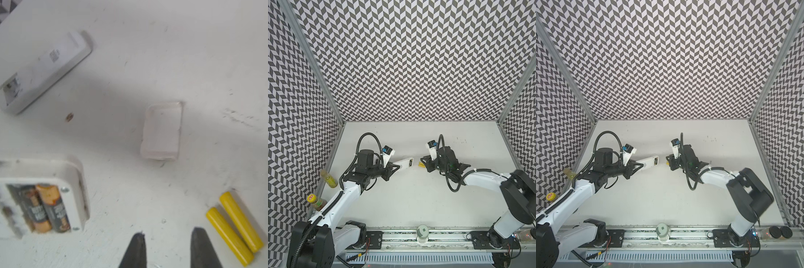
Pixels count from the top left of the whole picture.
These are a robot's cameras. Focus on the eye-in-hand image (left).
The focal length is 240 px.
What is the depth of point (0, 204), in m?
0.106
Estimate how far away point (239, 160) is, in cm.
21.2
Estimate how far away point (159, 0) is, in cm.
36.2
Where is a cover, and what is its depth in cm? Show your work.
Location: (162, 130)
Endpoints: (158, 160), (164, 102)
Apparent size = sqrt((164 - 158)^2 + (160 - 102)^2) = 58 px
Physical size ≈ 6.1 cm
Depth = focal length * physical size / apparent size = 240 * 6.1 / 58 = 25.2 cm
